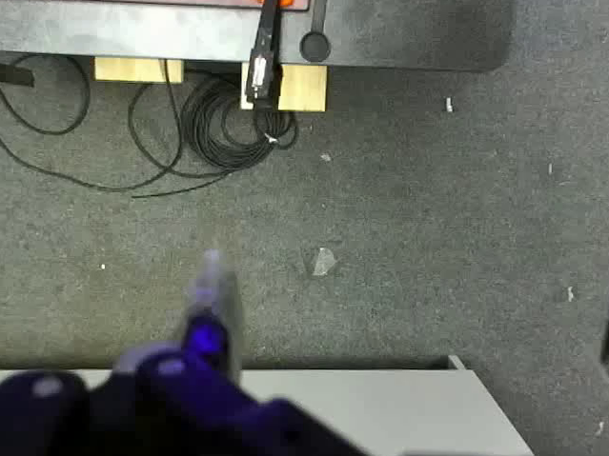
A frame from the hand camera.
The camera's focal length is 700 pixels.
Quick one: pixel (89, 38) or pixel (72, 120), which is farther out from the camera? pixel (72, 120)
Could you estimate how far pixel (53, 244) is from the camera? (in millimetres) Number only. 1174
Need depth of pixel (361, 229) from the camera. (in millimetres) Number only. 1178
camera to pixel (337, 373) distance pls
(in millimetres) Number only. 1121
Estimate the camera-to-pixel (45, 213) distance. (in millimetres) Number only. 1166
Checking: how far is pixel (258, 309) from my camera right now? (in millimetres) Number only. 1194
